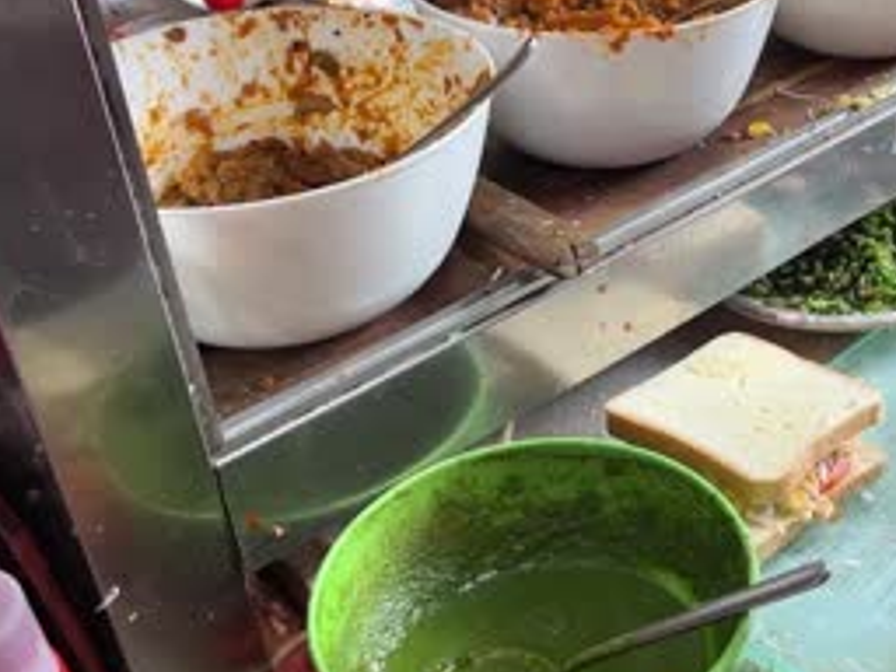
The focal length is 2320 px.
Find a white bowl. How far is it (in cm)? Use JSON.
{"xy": [610, 75], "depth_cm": 118.7}
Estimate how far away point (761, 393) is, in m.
1.23
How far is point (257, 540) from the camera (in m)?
1.08
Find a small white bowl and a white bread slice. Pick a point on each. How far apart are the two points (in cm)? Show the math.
Small white bowl: at (316, 225), depth ≈ 105.8 cm
White bread slice: at (747, 418), depth ≈ 120.9 cm
Difference in the image plane ≈ 21.7 cm
Depth difference = 120.9 - 105.8 = 15.1 cm
Distance = √(difference in the image plane² + depth difference²) = √(21.7² + 15.1²) = 26.4 cm
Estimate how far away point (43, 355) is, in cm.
97.4
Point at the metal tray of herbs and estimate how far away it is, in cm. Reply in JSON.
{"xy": [866, 278], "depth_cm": 136.7}
